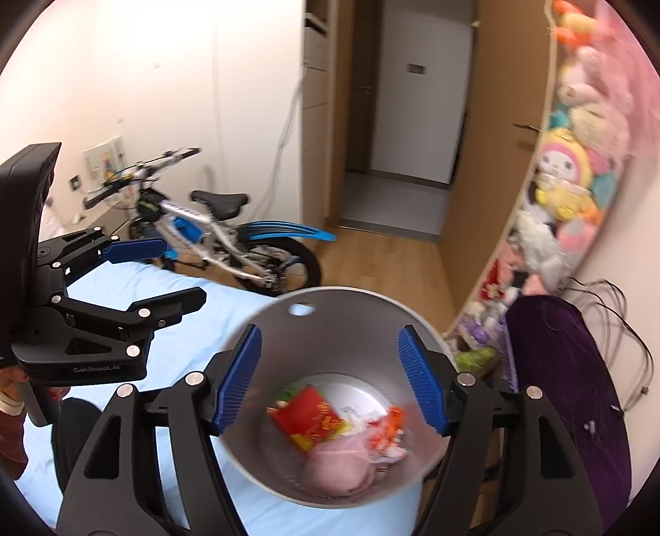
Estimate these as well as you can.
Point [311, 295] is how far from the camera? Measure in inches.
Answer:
Maybe 10.9 inches.
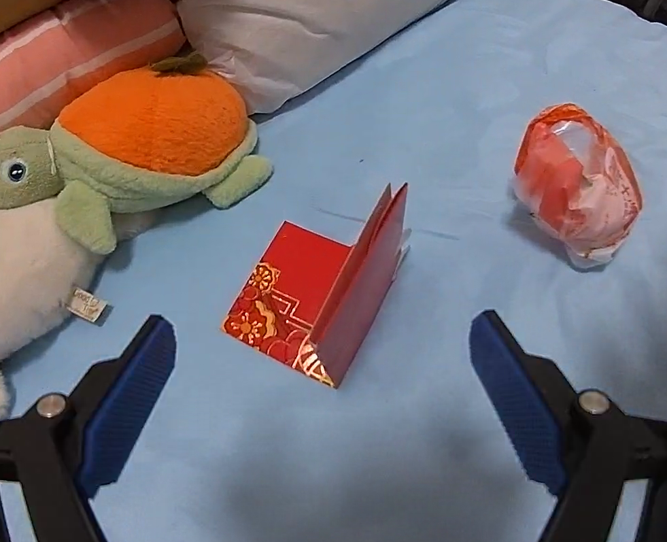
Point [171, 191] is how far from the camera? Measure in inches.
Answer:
Maybe 11.4 inches.
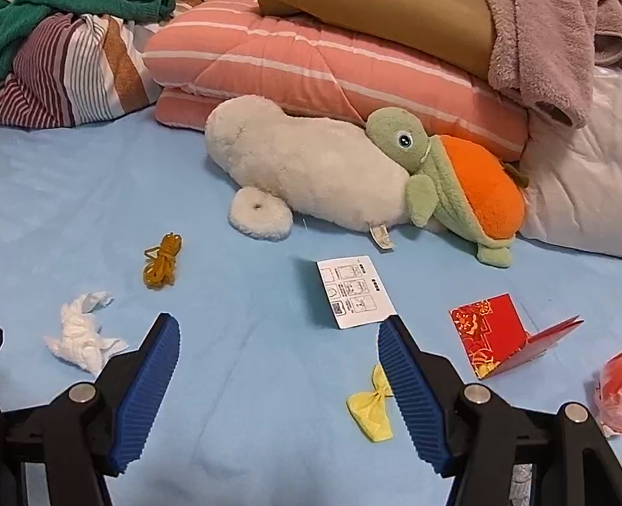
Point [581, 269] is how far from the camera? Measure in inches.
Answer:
Maybe 18.1 inches.
